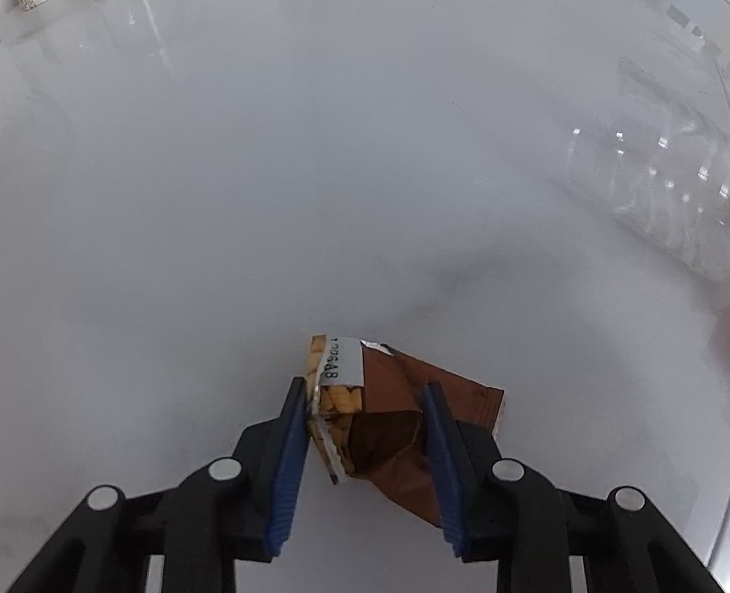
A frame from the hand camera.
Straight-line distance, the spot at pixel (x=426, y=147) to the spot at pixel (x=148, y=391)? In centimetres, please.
14.9 centimetres
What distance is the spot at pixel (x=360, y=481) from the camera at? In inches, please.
4.7 inches
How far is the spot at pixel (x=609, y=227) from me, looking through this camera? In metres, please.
0.160 metres
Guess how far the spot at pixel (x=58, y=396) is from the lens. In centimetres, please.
12.3 centimetres
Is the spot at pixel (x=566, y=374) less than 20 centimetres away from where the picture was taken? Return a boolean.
true
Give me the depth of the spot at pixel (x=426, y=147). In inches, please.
6.7 inches
